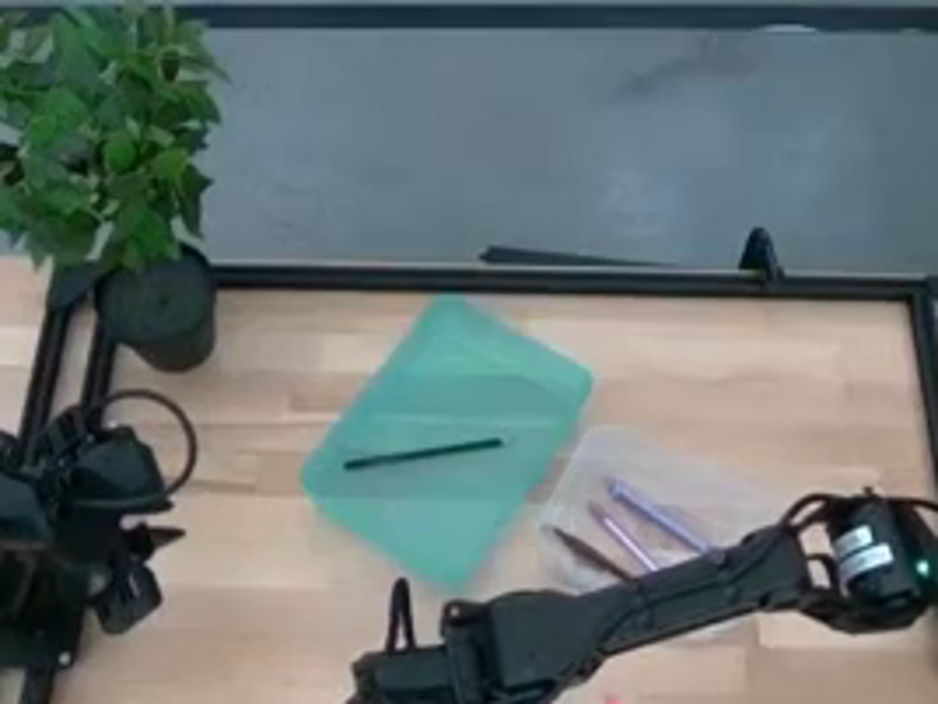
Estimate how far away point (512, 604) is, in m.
0.78
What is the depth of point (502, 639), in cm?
77.2
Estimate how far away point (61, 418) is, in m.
0.88
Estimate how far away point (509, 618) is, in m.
0.78
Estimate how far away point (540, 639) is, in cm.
76.3
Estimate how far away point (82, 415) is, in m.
0.88
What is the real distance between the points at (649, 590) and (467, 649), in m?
0.15
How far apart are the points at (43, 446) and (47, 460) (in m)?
0.01
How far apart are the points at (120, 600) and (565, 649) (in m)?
0.33
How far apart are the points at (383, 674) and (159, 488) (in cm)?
21.6
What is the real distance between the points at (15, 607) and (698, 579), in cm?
56.9
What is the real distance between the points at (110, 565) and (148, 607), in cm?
5.0
